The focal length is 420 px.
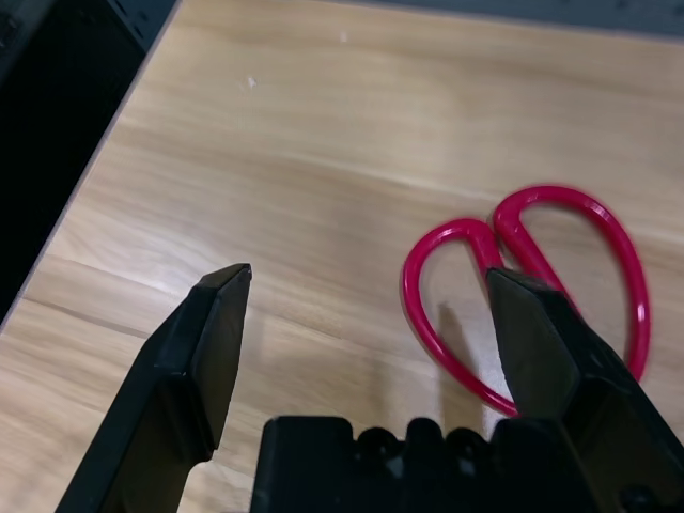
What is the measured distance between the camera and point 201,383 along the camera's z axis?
0.266 ft

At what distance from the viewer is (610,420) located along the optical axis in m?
0.074

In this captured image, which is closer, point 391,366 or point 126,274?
point 391,366

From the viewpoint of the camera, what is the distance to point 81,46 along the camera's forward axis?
0.474 m

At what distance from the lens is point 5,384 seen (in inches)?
7.29

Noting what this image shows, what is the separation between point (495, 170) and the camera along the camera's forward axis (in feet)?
0.599

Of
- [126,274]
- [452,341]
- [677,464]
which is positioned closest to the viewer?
[677,464]

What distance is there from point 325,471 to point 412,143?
0.163m

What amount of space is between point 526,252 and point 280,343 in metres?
0.104

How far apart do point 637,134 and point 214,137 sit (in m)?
0.195

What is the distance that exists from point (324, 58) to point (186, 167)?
9.1 cm

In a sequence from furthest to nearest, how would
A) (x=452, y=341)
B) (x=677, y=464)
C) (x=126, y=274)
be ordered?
1. (x=126, y=274)
2. (x=452, y=341)
3. (x=677, y=464)

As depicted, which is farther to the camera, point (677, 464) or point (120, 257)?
point (120, 257)

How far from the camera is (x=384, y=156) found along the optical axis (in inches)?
7.63

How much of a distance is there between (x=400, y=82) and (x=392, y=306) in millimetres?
112

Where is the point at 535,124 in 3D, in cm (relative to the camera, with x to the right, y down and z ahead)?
(8.8, -5.9, 18.7)

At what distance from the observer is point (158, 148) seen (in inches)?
8.57

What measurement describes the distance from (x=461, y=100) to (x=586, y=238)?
0.275ft

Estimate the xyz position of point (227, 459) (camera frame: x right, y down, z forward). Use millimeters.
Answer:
(-43, 77, 158)

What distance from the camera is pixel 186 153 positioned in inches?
8.40

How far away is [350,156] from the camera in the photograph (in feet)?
0.646

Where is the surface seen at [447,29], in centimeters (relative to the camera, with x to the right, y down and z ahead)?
(5.4, -11.5, 21.1)
